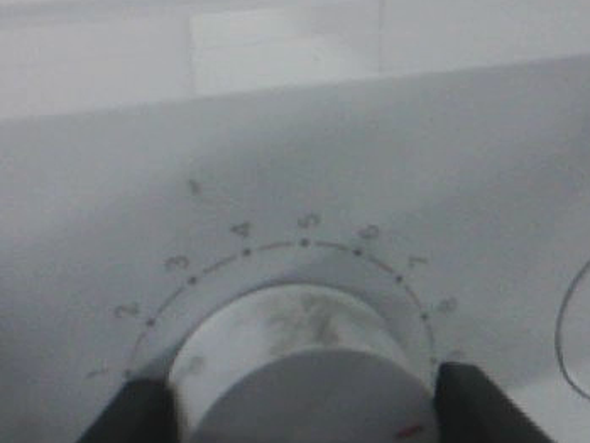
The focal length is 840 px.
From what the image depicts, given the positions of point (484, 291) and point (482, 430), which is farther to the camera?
point (484, 291)

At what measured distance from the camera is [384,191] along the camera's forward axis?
11.6 cm

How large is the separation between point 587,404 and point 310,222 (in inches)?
2.35

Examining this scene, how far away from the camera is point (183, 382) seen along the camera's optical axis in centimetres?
10.9

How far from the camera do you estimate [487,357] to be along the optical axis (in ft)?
0.429

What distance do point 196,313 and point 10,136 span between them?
0.034 metres

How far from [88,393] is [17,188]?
3.0 cm

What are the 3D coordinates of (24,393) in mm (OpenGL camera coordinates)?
(-36, -23, -113)

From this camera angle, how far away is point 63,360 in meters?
0.113

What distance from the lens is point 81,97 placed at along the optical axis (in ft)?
0.351

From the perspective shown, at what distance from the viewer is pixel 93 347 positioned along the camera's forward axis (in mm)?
113

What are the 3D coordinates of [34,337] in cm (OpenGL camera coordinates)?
(-3.4, -1.5, -11.1)

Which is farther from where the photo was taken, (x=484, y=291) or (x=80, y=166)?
(x=484, y=291)

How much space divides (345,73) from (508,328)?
0.155 ft

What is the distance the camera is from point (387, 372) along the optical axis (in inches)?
4.12

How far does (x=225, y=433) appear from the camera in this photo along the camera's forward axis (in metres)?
0.103

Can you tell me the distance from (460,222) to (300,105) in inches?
1.18

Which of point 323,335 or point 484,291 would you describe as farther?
point 484,291

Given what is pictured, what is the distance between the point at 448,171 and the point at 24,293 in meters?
0.059

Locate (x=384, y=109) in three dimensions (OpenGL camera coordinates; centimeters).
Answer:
(1.2, 1.5, -11.3)

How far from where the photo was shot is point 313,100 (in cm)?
11.0
